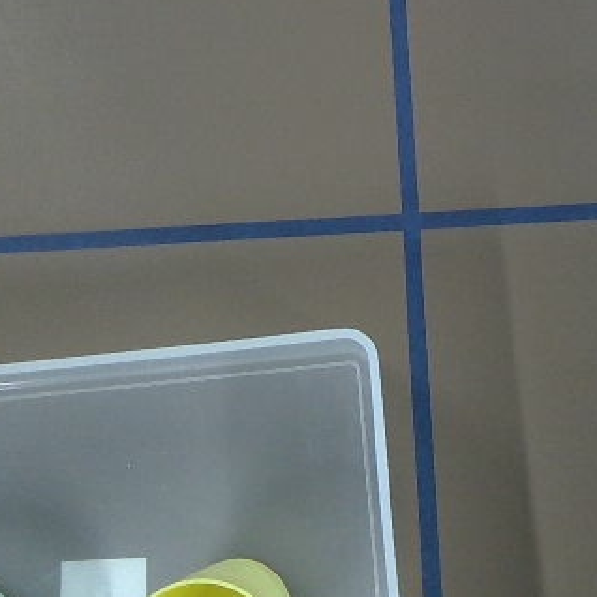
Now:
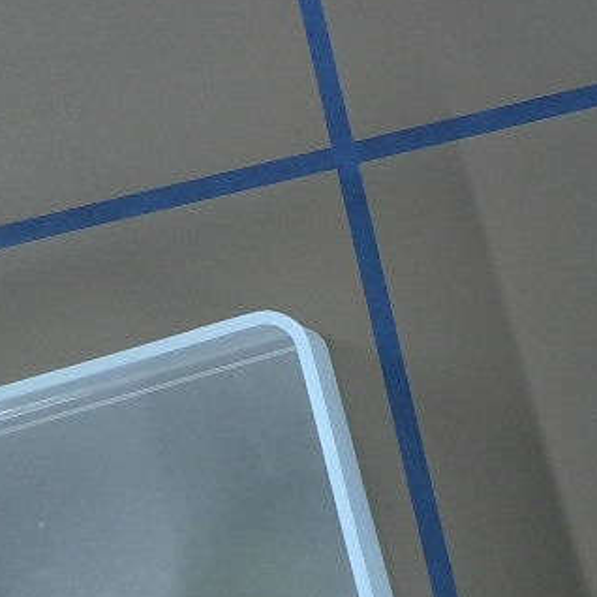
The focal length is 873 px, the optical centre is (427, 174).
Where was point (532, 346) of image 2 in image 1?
[530, 395]
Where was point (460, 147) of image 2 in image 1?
[501, 231]
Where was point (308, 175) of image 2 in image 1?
[379, 232]
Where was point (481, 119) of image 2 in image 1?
[520, 212]
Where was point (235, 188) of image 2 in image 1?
[323, 232]
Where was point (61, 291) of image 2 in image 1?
[175, 287]
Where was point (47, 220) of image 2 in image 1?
[175, 231]
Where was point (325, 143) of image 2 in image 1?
[397, 210]
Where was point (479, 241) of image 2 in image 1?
[503, 306]
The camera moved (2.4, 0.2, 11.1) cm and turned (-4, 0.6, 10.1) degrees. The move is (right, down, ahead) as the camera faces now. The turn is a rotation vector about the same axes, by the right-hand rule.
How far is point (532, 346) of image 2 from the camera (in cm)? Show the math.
In image 1: (530, 395)
Lens distortion: small
Corrected for the turn = (530, 395) rotated by (4, -0.6, -10.1) degrees = (551, 311)
Shift in y = 311 - 346 = -35 px
Pixels from centre = 311 - 174 = 137 px
Depth = (focal length * move down - pixels from centre * move ahead) / shift = (873 * 0.2 - 137 * 11.1) / (-35) = (174.6 - 1520.7) / (-35) = -1346.1 / (-35) = 38.5 cm
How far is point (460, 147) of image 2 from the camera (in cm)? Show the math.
In image 1: (501, 231)
Lens distortion: small
Corrected for the turn = (501, 231) rotated by (4, -0.6, -10.1) degrees = (495, 157)
Shift in x = 495 - 460 = 35 px
Pixels from centre = 495 - 427 = 68 px
Depth = (focal length * move right - pixels from centre * move ahead) / shift = (873 * 2.4 - 68 * 11.1) / 35 = (2095.2 - 754.8) / 35 = 1340.4 / 35 = 38.3 cm
